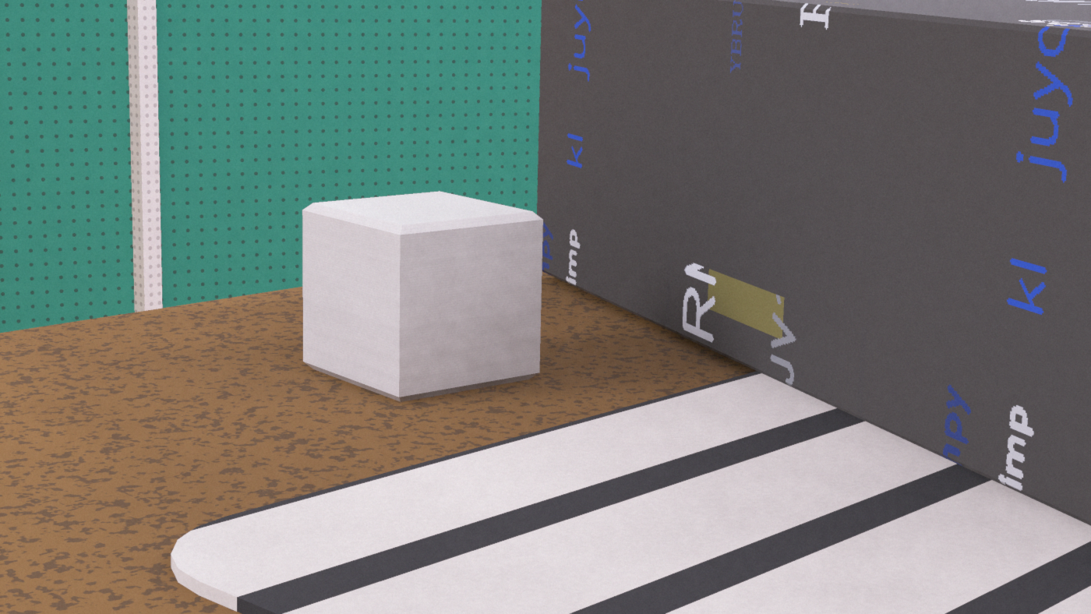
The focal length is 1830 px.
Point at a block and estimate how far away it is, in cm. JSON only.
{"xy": [421, 293], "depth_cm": 28.7}
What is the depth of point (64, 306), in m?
3.100
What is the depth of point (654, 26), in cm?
33.3
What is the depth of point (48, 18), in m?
2.996
